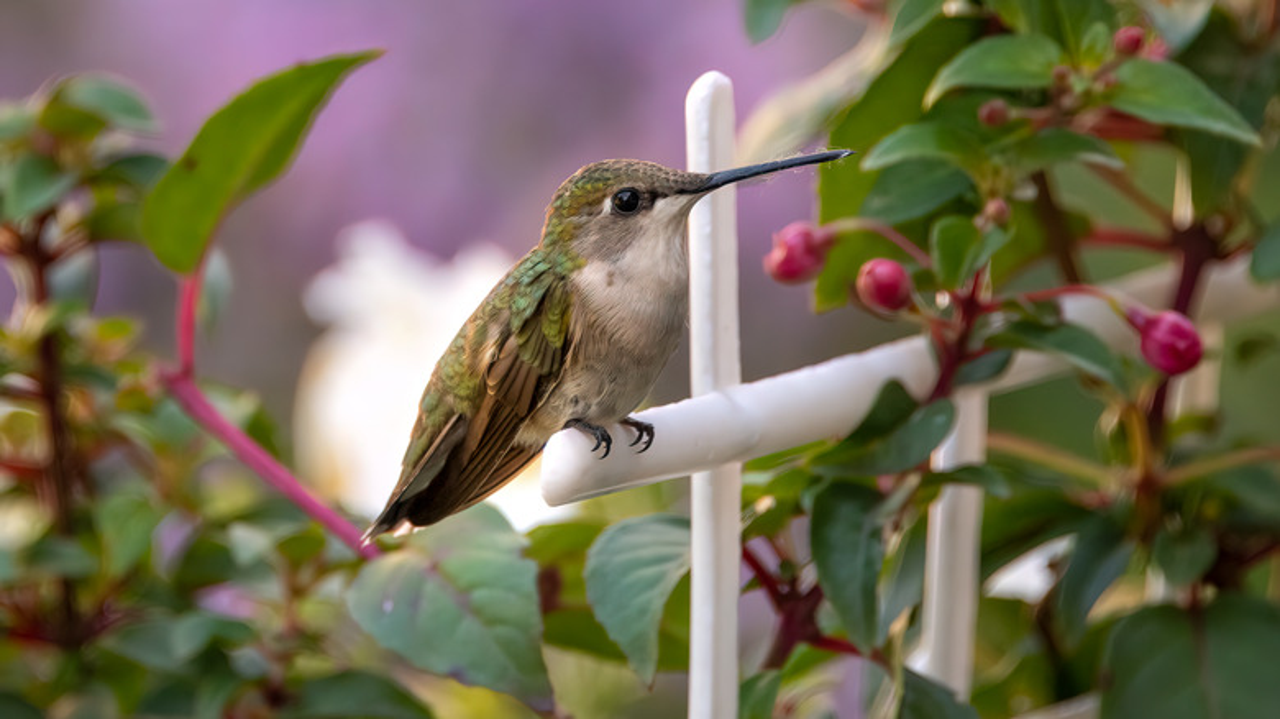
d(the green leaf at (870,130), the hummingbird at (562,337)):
8.5 centimeters.
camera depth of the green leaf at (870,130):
35.9 centimeters.
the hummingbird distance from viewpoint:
29.8 centimeters.
